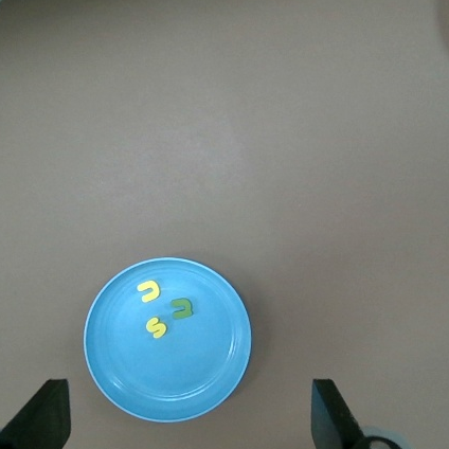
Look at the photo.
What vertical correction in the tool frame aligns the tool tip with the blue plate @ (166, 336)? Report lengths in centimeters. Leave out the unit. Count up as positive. -9.4
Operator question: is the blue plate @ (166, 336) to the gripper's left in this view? Yes
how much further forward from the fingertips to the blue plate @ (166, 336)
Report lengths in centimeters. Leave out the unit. 33.0
